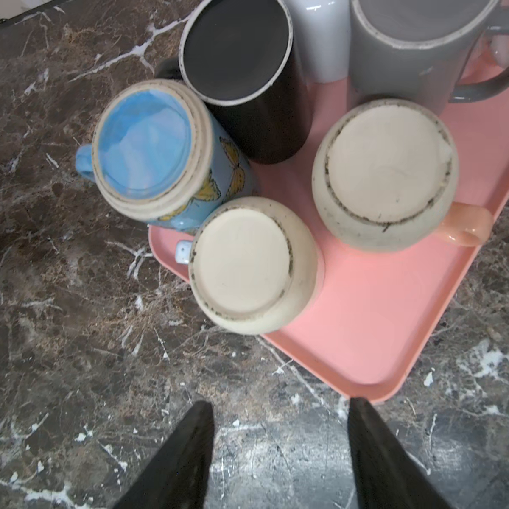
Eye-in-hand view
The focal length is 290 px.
Q: After mirroring the image left-to-right, on which side of the gripper, left or right, would the cream mug located at (387, 161) sit?
(A) right
(B) left
A: (B) left
Q: Relative to the pink tray located at (359, 336), is steering to the right a move away from or toward it?
(A) toward
(B) away from
A: (A) toward
